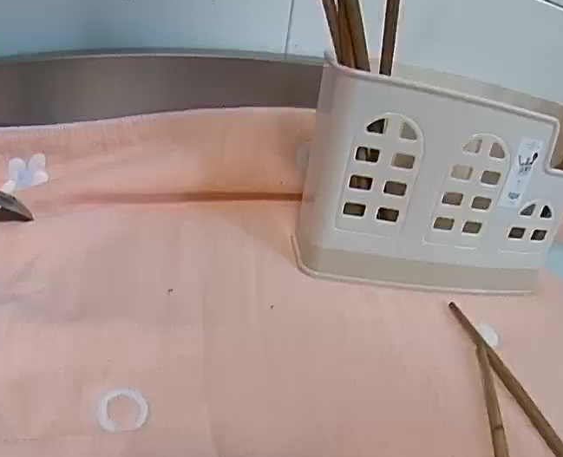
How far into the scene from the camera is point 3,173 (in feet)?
1.32

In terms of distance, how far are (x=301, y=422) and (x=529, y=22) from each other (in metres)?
0.44

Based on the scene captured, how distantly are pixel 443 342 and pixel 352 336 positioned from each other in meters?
0.06

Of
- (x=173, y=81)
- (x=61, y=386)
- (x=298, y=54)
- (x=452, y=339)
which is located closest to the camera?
(x=61, y=386)

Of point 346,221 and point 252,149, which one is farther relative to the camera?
point 252,149

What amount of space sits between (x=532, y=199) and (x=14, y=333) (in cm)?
34.0

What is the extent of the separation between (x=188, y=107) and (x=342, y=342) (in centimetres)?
23.4

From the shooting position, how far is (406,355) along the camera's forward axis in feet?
1.00

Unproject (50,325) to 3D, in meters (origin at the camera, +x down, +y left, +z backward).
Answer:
(0.050, 0.130, -0.279)

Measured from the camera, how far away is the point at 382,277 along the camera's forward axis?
36.3 cm

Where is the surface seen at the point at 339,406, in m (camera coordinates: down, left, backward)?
(0.090, -0.030, -0.262)

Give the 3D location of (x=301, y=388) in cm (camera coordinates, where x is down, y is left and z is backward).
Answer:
(8.2, -1.1, -26.9)

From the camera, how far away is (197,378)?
0.866 ft

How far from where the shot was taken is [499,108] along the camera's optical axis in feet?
1.00

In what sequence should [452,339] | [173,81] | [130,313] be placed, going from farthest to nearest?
[173,81] → [452,339] → [130,313]

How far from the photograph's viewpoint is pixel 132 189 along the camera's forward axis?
0.41 metres

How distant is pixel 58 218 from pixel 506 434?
1.086 ft

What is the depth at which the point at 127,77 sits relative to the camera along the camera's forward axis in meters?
0.41

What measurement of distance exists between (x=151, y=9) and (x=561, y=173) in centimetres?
33.2

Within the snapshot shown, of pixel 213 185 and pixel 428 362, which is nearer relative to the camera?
pixel 428 362

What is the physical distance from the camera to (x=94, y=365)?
26.1 centimetres

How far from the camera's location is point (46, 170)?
1.336ft

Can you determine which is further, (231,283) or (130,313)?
(231,283)
